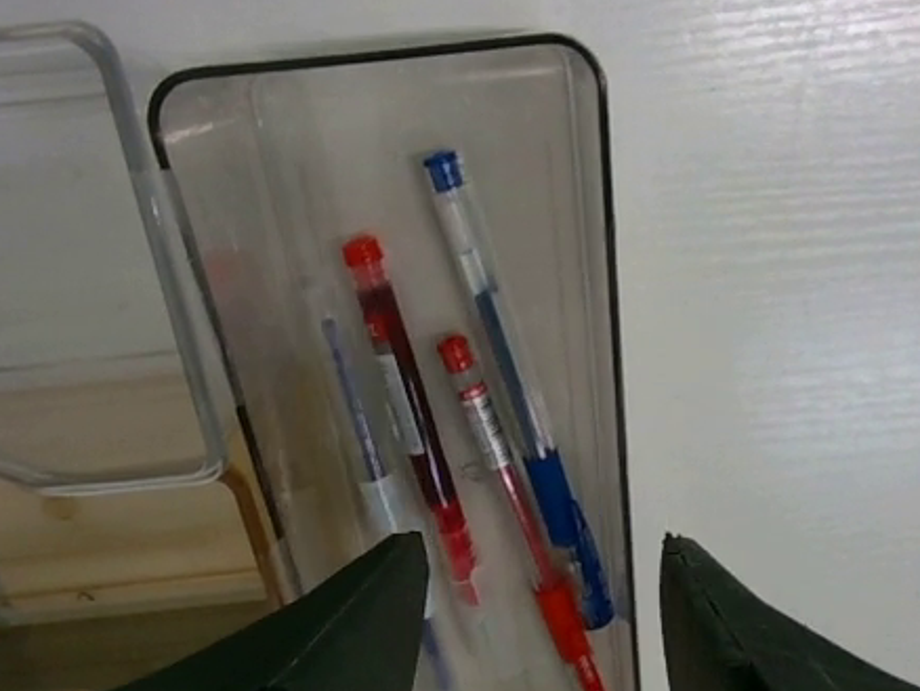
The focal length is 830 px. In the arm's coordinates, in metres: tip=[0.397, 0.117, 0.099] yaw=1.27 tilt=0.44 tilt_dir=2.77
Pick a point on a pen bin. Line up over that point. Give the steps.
Pen bin: at (599, 261)
Spot straight below the gripper: (537, 392)
Offset right in the picture ≈ 0.017 m
Offset up in the picture ≈ 0.035 m
Picture right, in the arm's axes = (cos(yaw), sin(yaw)) = (cos(1.27), sin(1.27)) = (0.296, 0.955)
Picture up, in the arm's axes = (-sin(yaw), cos(yaw)) = (-0.955, 0.296)
Move = offset right * picture right + offset up * picture up = 0.017 * (0.296, 0.955) + 0.035 * (-0.955, 0.296) = (-0.028, 0.027) m
New position = tip + move = (0.397, 0.117) + (-0.028, 0.027) = (0.369, 0.144) m
Length of the move = sqrt((-0.028)^2 + 0.027^2) = 0.039 m
Lined up before the move (within 0.02 m)? 0.039 >= 0.02, so no
